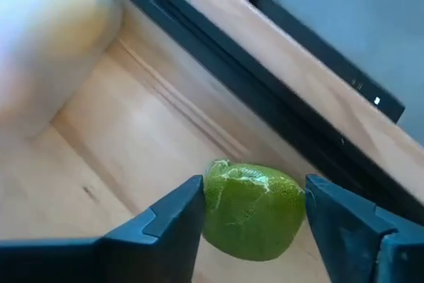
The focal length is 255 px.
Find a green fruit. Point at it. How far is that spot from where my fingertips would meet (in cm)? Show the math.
Where the fingertips would meet: pixel (259, 184), depth ≈ 10.9 cm
Green fruit: pixel (253, 208), depth ≈ 9.6 cm
Forward = object depth − fingertip depth = 9.6 − 10.9 = -1.3 cm
Right of the fingertips ≈ -0.4 cm
Down from the fingertips ≈ 0.7 cm
Distance = √(forward² + right² + down²) = √((-1.3)² + (-0.4)² + 0.7²) = 1.5 cm
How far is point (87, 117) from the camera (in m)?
0.16
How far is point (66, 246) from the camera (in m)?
0.03
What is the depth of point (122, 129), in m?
0.15
